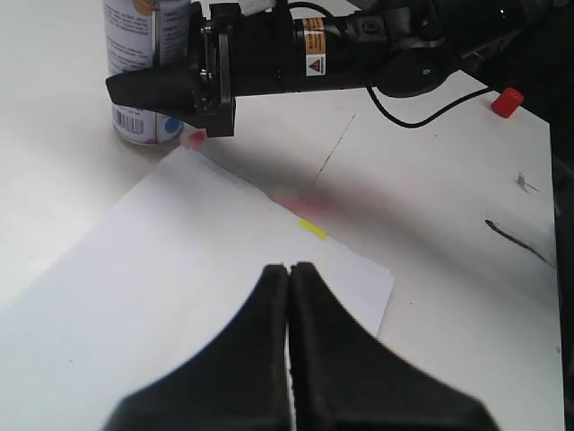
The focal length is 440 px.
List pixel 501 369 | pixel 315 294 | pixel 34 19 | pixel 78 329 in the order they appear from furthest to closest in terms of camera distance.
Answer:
pixel 34 19, pixel 501 369, pixel 78 329, pixel 315 294

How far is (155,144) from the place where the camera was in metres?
0.397

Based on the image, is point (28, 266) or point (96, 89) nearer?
point (28, 266)

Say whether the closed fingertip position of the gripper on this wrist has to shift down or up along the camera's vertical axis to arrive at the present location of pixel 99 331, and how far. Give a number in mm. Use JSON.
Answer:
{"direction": "down", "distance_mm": 55}

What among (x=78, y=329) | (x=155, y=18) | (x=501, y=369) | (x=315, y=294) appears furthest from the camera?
(x=501, y=369)

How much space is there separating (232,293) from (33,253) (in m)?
0.140

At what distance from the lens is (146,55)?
1.081ft

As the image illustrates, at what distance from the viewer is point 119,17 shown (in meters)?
0.316

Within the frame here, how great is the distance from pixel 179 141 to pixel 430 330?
285 mm

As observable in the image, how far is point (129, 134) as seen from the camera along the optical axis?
0.383 m

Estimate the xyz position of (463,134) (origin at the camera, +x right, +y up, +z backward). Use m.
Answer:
(0.253, 0.088, -0.633)

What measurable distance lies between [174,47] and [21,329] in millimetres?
214

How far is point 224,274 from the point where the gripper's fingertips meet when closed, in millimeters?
231

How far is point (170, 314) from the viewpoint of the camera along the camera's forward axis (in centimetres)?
30.8

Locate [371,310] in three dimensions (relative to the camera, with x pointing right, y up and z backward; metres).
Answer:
(0.072, -0.096, -0.373)

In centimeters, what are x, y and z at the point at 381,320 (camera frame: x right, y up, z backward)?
(8.0, -10.4, -37.1)

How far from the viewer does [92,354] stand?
27.5cm

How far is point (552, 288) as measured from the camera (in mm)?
489

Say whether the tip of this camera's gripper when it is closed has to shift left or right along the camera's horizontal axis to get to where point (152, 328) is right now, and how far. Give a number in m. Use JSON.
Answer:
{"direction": "left", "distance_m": 0.091}

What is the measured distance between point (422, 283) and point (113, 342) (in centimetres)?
27.7

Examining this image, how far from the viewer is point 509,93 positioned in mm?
704

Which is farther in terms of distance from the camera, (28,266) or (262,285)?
(28,266)

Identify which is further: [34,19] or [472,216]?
[472,216]

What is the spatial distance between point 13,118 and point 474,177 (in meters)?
0.513

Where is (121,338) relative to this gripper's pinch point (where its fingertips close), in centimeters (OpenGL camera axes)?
(-10.7, -6.0, -16.7)

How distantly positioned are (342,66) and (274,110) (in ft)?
0.635

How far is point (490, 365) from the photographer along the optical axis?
390mm
